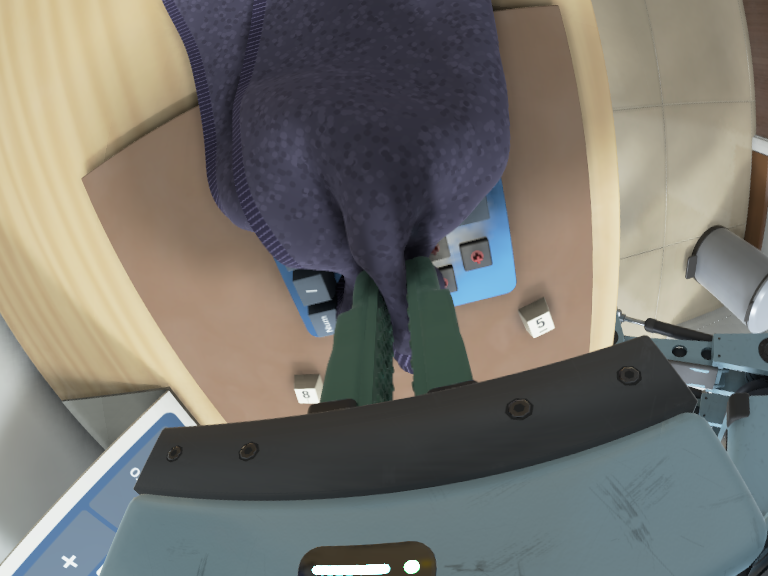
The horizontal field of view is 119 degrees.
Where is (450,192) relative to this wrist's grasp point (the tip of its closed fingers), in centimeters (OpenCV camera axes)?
(1.8, -3.2, -2.6)

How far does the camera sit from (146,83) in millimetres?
149

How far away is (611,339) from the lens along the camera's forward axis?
230 millimetres

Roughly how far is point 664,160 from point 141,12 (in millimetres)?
1297

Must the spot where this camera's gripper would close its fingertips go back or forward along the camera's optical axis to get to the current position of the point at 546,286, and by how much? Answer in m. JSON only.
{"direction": "forward", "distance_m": 0.047}

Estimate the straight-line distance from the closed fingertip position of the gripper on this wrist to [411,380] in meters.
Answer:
0.105

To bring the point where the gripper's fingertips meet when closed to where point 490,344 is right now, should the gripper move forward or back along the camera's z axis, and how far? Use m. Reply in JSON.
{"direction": "forward", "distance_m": 0.068}

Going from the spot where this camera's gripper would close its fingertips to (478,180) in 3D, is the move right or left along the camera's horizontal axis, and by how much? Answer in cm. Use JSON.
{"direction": "right", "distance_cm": 2.8}

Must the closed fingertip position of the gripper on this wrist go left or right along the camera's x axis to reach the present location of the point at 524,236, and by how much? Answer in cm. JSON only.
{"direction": "right", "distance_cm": 6.8}

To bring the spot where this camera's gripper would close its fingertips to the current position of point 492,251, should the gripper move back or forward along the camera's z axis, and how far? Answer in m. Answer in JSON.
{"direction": "forward", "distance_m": 0.020}

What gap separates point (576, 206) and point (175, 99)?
0.220 m

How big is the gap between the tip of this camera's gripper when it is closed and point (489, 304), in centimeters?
7.7

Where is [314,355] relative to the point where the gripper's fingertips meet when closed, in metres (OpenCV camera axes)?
(-0.050, 0.044, 0.074)

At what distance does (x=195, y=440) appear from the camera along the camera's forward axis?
2.72 inches

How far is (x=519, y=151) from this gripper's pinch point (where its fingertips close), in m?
0.088

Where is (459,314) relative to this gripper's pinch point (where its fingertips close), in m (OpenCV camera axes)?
(0.038, 0.017, 0.057)

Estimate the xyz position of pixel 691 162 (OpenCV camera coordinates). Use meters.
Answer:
(1.023, -0.417, 0.878)

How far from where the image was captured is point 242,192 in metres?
0.125

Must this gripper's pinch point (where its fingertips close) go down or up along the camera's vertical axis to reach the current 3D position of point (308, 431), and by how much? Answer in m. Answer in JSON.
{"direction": "down", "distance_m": 0.029}

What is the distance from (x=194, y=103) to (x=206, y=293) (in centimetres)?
11.0
